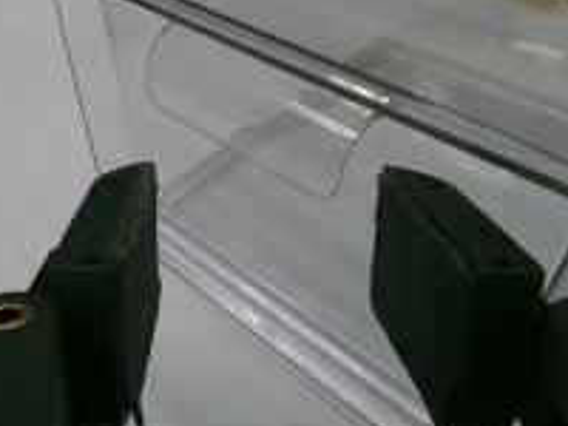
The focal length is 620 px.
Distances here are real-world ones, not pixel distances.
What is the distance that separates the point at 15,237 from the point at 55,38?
162mm

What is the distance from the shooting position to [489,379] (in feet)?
0.264

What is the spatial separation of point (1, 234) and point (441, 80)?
0.223m

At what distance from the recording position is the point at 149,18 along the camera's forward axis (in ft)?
0.521

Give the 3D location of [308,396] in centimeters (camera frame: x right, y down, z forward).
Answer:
(0.7, 5.8, 20.0)

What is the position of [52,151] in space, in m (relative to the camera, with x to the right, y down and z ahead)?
(-0.109, -0.029, 0.281)

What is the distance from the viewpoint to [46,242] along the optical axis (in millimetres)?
240

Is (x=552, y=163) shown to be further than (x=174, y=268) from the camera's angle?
No

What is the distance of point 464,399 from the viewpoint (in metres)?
0.081

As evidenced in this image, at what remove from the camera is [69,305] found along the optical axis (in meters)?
0.073

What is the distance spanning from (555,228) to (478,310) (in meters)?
0.042

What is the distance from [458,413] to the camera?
0.082 meters

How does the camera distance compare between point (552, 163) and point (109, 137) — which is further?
point (109, 137)

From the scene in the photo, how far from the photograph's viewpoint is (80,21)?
178mm

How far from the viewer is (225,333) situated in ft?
0.707

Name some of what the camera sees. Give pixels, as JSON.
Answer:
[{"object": "curved handle", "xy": [257, 126]}]

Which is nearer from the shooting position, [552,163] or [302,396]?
[552,163]

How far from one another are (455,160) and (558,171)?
0.017 meters
